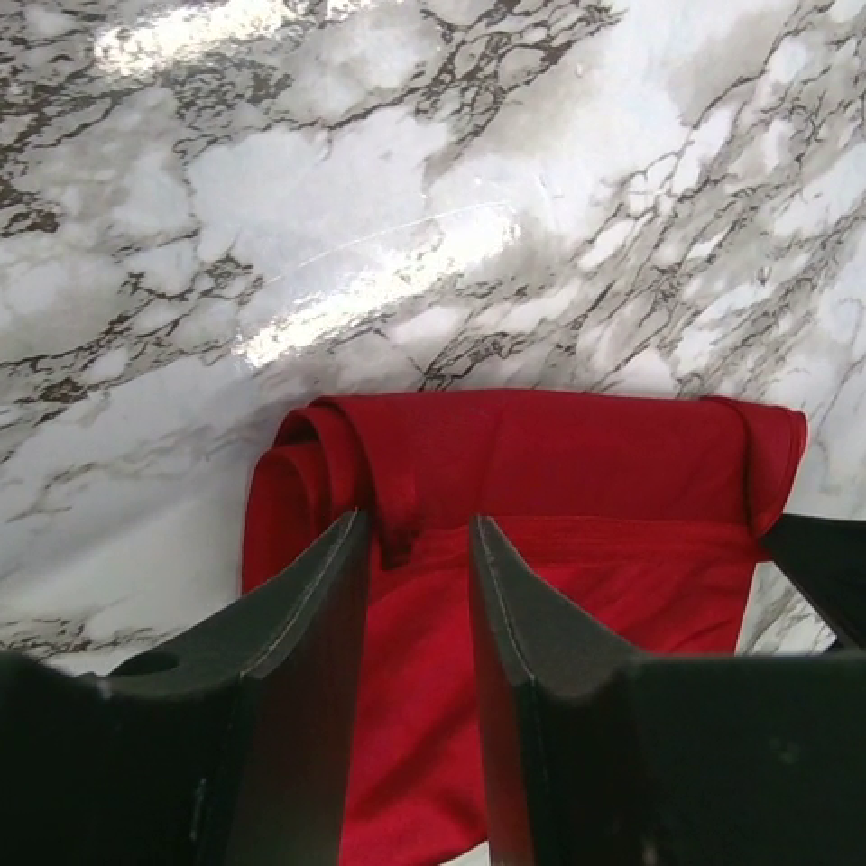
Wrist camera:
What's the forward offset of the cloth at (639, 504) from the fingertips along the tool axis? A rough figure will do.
Around 6 centimetres to go.
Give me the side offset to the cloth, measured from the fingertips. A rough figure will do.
7 centimetres right, roughly.
